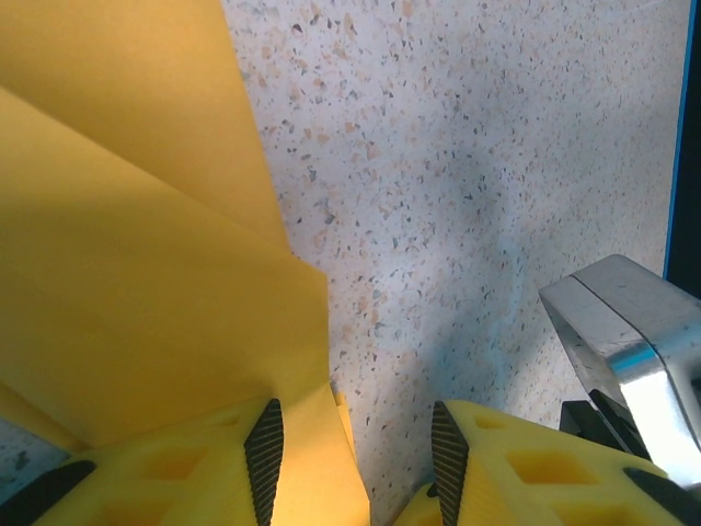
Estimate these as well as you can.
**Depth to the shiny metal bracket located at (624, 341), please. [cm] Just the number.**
8.5

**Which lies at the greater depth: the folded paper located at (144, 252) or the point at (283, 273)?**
point at (283, 273)

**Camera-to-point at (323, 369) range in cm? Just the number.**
10.6

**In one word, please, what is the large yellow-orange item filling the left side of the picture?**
Paper

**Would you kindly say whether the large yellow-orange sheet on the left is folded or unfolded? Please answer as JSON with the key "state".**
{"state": "folded"}

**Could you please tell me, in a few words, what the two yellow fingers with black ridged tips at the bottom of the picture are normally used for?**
Gripping and holding objects

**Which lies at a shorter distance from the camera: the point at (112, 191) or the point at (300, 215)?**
point at (112, 191)

